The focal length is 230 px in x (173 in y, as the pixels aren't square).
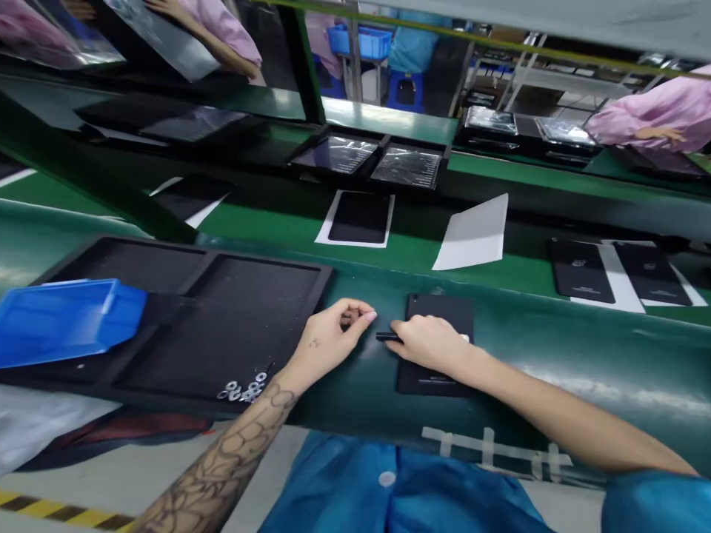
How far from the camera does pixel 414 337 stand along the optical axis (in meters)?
0.308

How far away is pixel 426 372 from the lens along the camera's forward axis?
348mm

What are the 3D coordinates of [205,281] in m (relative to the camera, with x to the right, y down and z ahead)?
(-0.261, 0.036, 0.490)

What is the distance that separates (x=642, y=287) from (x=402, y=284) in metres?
0.562

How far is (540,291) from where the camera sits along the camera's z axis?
0.410 metres

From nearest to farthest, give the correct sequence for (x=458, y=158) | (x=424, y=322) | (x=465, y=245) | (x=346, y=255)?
1. (x=424, y=322)
2. (x=465, y=245)
3. (x=346, y=255)
4. (x=458, y=158)

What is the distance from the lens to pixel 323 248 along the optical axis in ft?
1.702

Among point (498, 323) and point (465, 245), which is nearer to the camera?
point (498, 323)

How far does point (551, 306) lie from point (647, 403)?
0.256m

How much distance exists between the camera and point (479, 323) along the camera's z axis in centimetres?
38.4

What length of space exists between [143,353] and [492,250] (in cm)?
59.0

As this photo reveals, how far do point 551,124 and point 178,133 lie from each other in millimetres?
1160

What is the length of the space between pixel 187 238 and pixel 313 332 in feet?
1.252

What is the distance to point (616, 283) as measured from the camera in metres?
0.405

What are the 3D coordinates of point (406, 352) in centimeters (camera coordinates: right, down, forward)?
(7.4, 16.3, 32.4)

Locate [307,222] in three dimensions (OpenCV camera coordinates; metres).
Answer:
(-0.106, -0.135, 0.578)

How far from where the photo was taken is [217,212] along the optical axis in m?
0.614

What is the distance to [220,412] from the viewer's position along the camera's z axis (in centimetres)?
38.1

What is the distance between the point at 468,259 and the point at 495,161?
1.889ft

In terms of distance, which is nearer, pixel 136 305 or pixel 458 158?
pixel 136 305

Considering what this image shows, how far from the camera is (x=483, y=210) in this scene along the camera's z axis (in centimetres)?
45.4

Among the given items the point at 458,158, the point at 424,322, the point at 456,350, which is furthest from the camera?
the point at 458,158

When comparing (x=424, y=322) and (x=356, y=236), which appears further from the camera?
(x=356, y=236)
